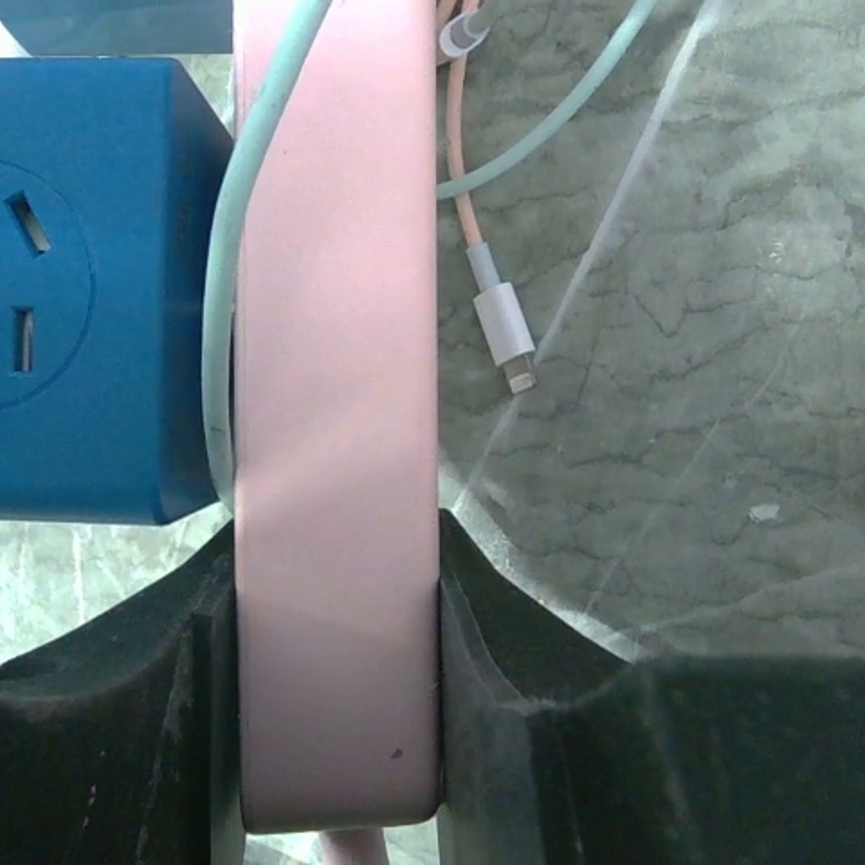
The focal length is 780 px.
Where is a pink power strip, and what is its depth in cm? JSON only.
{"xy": [337, 253], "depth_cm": 10.2}
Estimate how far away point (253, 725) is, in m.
0.104
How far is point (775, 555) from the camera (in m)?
0.131
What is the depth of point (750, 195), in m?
0.125
